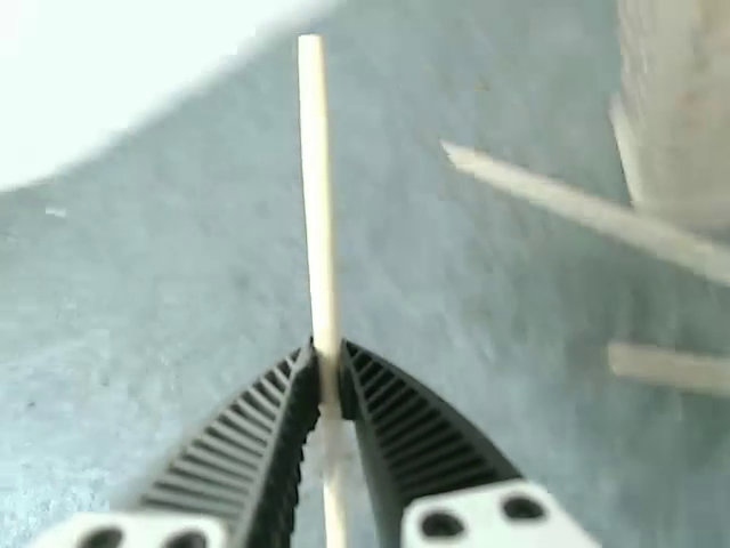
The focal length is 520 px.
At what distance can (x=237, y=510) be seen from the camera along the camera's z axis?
0.254ft

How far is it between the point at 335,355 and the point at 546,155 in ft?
0.606

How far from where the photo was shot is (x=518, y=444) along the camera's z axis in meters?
0.224

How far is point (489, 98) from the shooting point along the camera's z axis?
279mm

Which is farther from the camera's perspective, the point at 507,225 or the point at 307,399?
the point at 507,225

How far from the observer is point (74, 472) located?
29.9 centimetres

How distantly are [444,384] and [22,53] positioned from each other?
389 mm

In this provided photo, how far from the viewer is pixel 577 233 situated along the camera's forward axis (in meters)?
0.245

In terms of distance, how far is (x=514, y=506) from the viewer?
73mm

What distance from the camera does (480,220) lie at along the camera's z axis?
10.24 inches

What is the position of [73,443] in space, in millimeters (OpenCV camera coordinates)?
(-164, 101, 304)

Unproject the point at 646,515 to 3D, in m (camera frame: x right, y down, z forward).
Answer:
(0.113, 0.096, 0.203)

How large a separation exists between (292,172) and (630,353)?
0.203 m

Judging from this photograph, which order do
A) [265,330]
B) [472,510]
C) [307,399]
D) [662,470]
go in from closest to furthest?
[472,510], [307,399], [662,470], [265,330]

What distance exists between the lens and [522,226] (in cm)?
25.3

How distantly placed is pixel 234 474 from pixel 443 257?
0.190m

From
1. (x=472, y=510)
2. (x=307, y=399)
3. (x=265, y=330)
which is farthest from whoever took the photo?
(x=265, y=330)

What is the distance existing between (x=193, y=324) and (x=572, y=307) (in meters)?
0.202

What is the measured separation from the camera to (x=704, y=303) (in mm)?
221

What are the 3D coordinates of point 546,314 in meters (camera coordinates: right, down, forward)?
(0.087, 0.020, 0.236)

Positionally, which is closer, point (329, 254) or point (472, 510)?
point (472, 510)

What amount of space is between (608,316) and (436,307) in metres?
0.076

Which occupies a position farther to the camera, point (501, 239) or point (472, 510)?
point (501, 239)
